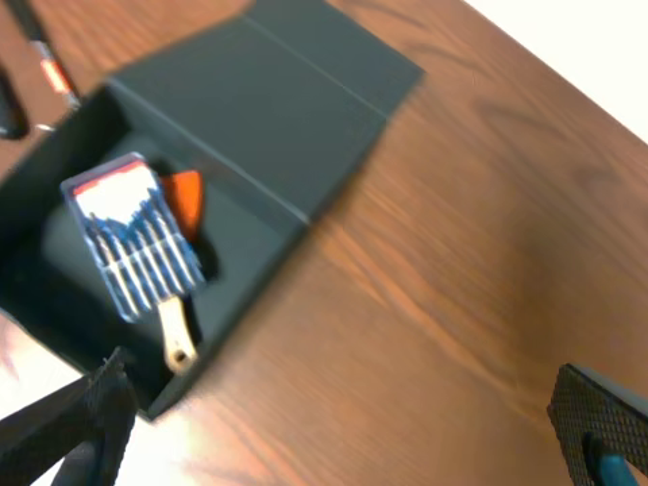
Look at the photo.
**Question:** What is the depth value of the spot at pixel <119, 258>? Measure in millimetres.
**Answer:** About 376 millimetres

**Question:** What is the depth value of the spot at pixel <544, 66>? Measure in millimetres.
**Answer:** About 509 millimetres

**Question:** What is the depth value of the spot at pixel <228, 176>? Measure in millimetres.
**Answer:** About 369 millimetres

**Question:** What is the depth value of the spot at pixel <531, 135>? Measure in millimetres.
**Answer:** About 486 millimetres

**Question:** What is the depth value of the spot at pixel <261, 114>? Measure in millimetres.
**Answer:** About 397 millimetres

**Question:** What is the depth value of the spot at pixel <481, 330>? Measure in millimetres.
**Answer:** About 431 millimetres

**Question:** Give me the range from the camera to the spot at pixel <0, 367>. Measure in millimetres.
**Answer:** About 374 millimetres

